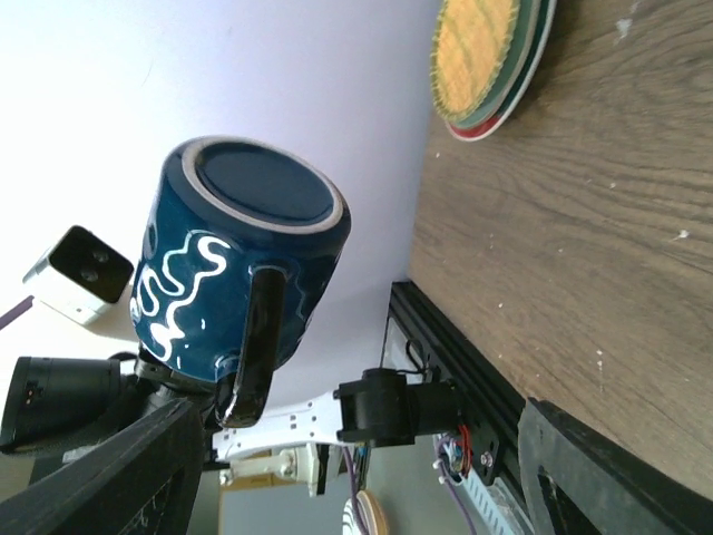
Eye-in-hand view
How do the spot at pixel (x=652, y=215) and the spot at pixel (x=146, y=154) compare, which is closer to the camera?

the spot at pixel (x=652, y=215)

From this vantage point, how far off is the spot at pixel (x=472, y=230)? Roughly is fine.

I'd estimate 531 millimeters.

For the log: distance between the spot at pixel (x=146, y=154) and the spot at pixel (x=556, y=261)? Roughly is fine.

Best guess: 582 millimeters.

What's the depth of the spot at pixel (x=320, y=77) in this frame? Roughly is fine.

Roughly 671 millimeters from the viewpoint.

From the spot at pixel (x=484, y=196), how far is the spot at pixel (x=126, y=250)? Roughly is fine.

They're about 546 millimeters apart.

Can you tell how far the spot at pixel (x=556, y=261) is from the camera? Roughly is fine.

Somewhere near 387 millimeters.

